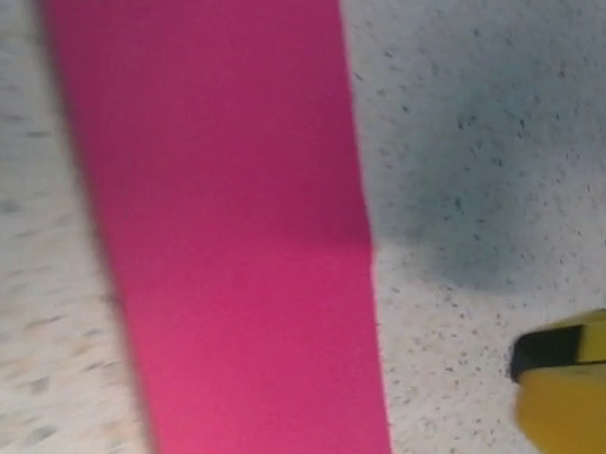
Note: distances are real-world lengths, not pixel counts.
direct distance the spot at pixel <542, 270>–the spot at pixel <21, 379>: 24.7 cm
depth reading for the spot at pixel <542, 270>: 30.3 cm
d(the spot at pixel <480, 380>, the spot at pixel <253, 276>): 14.1 cm
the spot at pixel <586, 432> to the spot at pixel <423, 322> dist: 10.3 cm
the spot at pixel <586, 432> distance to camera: 13.9 cm
